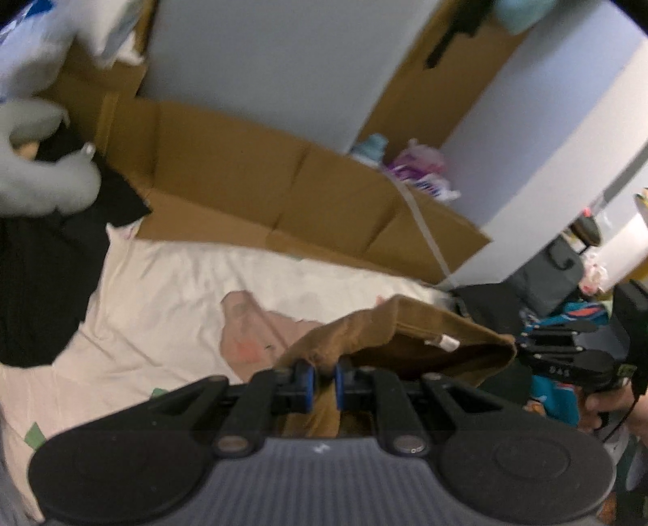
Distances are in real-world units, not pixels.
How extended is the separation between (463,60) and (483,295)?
0.604m

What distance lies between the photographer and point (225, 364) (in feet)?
1.363

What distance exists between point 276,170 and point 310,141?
8.7 centimetres

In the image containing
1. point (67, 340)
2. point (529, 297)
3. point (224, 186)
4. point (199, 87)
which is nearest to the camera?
point (67, 340)

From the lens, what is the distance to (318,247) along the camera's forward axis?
666mm

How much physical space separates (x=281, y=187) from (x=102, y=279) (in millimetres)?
367

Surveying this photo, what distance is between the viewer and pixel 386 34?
1.184ft

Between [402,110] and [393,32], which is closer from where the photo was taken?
[393,32]

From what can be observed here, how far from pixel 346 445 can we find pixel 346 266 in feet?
2.012

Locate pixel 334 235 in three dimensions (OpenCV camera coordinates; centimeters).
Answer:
(2.9, -9.7, 64.6)

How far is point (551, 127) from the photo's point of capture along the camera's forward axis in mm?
421

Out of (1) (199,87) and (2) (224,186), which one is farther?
(2) (224,186)

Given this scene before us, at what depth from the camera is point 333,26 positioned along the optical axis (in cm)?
35.0

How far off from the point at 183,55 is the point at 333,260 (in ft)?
1.727

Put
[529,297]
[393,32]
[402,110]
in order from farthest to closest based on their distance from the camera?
1. [529,297]
2. [402,110]
3. [393,32]

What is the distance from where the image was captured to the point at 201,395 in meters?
0.079

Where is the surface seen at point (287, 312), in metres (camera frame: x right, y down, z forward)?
(-0.057, 0.057, 0.516)

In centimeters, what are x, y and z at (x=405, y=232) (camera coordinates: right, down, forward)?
(17.9, -10.1, 61.4)

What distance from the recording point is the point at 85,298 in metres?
0.326

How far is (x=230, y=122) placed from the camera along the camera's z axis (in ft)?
1.484

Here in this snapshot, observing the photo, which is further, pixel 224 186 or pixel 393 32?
pixel 224 186

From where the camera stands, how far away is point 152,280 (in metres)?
0.432

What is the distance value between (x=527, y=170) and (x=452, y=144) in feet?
0.938
